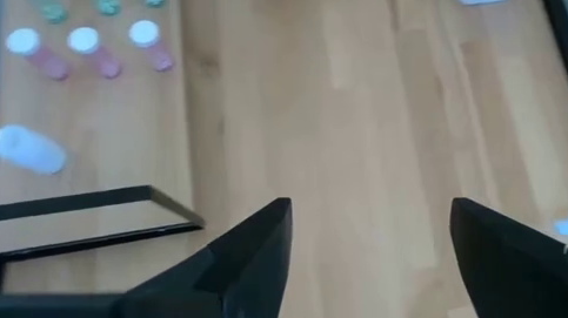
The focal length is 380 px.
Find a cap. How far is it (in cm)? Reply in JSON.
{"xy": [84, 36], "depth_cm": 36.9}
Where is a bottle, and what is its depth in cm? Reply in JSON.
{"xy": [24, 45], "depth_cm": 36.2}
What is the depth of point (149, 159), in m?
0.403
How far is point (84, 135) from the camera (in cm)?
40.3
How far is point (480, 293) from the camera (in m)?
0.089
